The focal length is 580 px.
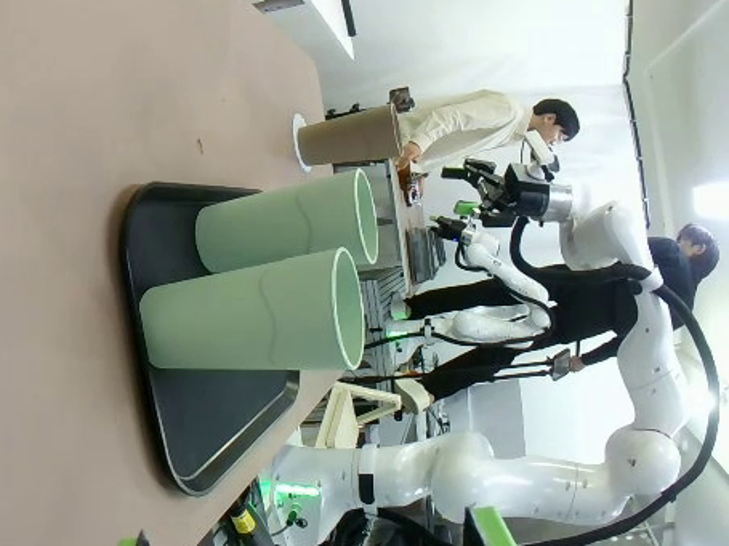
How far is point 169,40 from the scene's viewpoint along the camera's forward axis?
0.52 metres

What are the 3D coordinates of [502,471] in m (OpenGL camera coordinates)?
(0.215, -0.299, -0.837)

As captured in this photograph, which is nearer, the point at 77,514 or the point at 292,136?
the point at 77,514

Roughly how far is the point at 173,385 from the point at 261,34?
61.1 cm

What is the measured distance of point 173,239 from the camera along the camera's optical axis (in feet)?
1.54

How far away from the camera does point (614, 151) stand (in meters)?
4.02

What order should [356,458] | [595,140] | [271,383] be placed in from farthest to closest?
[595,140], [356,458], [271,383]

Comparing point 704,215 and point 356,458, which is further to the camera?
point 704,215

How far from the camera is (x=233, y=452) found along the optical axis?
53.3 centimetres

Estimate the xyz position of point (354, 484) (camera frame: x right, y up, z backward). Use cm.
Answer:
(-1.1, -30.7, -80.8)

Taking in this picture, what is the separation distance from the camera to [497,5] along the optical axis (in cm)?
336.7

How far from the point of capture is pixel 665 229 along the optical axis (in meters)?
4.02

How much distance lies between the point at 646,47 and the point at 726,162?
1415mm

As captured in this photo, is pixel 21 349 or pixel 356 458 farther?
pixel 356 458

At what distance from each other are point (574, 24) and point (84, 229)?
385.7 centimetres

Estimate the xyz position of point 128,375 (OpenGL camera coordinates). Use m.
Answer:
(-0.169, -0.072, -0.389)

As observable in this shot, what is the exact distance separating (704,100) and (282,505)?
12.381ft

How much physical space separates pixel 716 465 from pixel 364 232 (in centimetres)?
377.6

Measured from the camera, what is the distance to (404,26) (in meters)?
3.48

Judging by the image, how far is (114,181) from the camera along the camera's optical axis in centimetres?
40.1

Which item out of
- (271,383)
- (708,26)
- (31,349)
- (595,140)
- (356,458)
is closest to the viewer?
(31,349)

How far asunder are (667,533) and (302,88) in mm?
4026

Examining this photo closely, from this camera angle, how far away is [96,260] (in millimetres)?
370
